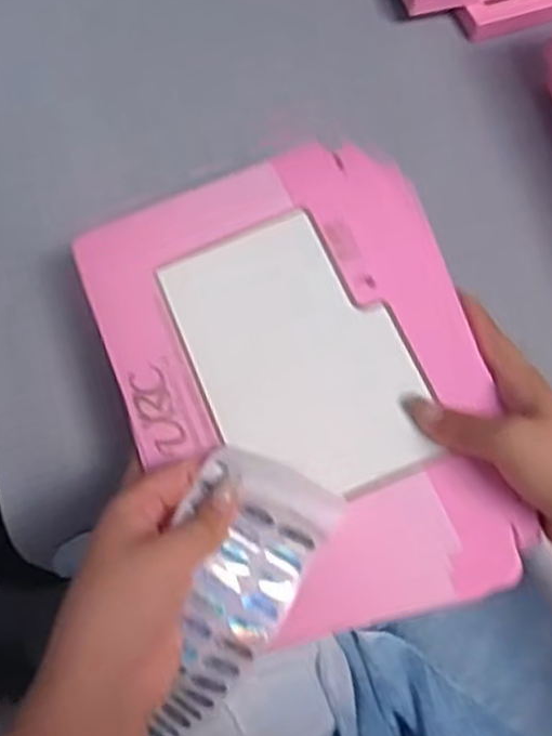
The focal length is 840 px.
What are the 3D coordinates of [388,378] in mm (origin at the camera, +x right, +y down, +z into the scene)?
(57, 5, 440)

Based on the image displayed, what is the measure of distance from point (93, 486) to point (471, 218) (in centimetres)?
28.6

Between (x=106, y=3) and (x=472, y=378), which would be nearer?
(x=472, y=378)

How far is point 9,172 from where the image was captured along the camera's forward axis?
56.5 centimetres

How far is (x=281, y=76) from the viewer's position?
0.567m

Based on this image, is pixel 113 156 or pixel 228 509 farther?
pixel 113 156

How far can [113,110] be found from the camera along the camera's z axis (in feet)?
1.911

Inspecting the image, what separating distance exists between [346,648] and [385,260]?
218 millimetres

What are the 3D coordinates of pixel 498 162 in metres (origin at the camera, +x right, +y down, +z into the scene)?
(0.140, -0.129, 0.531)

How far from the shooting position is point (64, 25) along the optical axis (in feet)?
2.007

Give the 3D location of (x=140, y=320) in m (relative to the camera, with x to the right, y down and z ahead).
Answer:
(-0.074, -0.026, 0.457)

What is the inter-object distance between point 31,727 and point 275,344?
21.2 centimetres

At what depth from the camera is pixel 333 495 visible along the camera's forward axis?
42.1 cm

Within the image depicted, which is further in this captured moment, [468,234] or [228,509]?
[468,234]

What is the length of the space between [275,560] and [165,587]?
6.6cm

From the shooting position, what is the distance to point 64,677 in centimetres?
34.6

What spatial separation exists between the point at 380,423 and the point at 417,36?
0.305 meters

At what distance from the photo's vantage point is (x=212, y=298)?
1.508 feet

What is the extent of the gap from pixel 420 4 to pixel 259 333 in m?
0.285

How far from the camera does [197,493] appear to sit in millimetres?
414

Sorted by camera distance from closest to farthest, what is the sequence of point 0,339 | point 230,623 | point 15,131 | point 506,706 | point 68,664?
point 68,664 < point 230,623 < point 506,706 < point 0,339 < point 15,131

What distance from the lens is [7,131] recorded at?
0.579m

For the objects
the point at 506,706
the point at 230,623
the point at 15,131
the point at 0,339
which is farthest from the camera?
the point at 15,131
